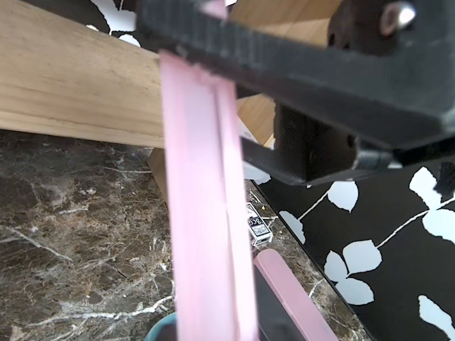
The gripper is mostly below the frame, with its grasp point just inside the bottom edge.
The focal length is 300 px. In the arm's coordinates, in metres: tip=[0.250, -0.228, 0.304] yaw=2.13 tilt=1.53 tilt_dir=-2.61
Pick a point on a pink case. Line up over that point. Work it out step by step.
Pink case: pixel (213, 273)
Where the gripper would land: (232, 336)
Error right in the picture ~ -0.018 m
Error up in the picture ~ 0.002 m
Picture right, in the arm's axes = (cos(yaw), sin(yaw)) = (cos(2.13), sin(2.13)) = (-0.531, 0.848)
Picture up, in the arm's axes = (-sin(yaw), cos(yaw)) = (-0.848, -0.531)
Move = error right * picture right + error up * picture up = -0.018 * (-0.531, 0.848) + 0.002 * (-0.848, -0.531) = (0.008, -0.016) m
Goal = tip + move = (0.250, -0.228) + (0.008, -0.016) = (0.258, -0.244) m
Length of the move = sqrt(0.008**2 + (-0.016)**2) = 0.018 m
Lined up to begin with (within 0.02 m)? 0.018 < 0.02, so yes
